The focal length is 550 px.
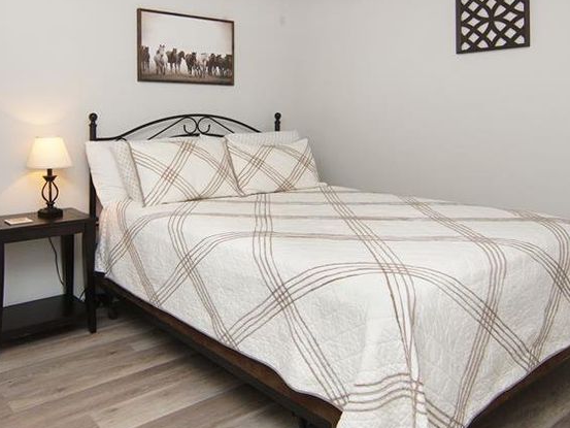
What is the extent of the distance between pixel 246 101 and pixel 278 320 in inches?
106

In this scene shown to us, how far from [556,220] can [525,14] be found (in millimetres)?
1356

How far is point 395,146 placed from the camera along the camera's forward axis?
4070 millimetres

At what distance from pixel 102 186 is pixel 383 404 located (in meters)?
2.18

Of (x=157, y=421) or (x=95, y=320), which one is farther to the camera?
(x=95, y=320)

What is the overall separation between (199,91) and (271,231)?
77.1 inches

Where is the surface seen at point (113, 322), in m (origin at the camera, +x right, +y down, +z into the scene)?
(-1.07, 0.68, 3.32)

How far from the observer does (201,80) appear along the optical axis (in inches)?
158

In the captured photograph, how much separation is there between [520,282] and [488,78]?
1822 mm

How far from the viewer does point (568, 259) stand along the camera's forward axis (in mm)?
2449

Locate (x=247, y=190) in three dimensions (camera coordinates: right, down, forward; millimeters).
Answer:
(-248, -153, 3536)

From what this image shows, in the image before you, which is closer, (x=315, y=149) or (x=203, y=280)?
(x=203, y=280)

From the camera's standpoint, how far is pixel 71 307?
3.14m

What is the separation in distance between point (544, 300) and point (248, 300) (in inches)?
45.4

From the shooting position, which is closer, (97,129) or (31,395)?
(31,395)

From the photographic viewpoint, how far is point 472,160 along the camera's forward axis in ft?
12.1

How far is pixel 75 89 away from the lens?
3.34 meters

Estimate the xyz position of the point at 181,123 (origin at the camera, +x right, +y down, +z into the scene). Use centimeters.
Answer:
(-76, -66, 395)

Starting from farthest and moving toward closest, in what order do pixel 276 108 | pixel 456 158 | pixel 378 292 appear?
pixel 276 108 > pixel 456 158 > pixel 378 292

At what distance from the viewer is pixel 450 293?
183 centimetres

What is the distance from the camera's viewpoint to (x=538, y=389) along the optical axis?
2.68 m

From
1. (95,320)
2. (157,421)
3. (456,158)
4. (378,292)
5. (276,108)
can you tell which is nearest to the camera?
(378,292)

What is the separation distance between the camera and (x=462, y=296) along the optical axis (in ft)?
6.13
